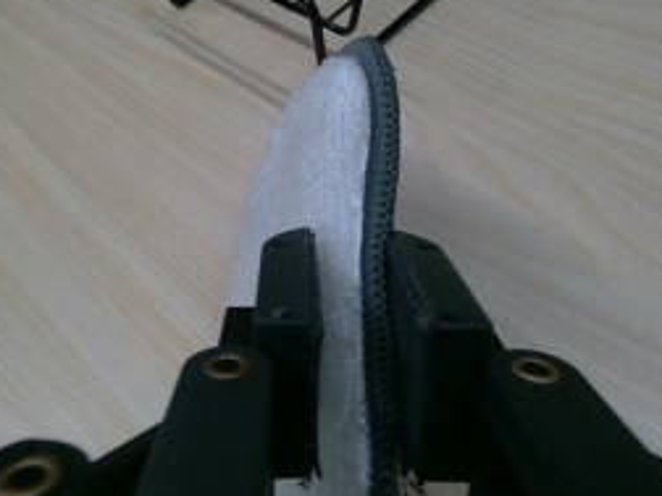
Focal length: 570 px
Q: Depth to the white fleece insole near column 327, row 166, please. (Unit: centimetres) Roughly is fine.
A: 13 cm
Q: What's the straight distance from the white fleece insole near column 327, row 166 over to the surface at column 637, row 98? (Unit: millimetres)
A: 155 mm
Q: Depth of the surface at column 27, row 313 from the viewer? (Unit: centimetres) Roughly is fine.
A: 20 cm
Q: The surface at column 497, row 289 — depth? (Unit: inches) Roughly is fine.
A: 7 in
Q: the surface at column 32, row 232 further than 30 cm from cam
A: Nope
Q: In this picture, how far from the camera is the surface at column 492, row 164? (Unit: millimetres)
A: 213 mm
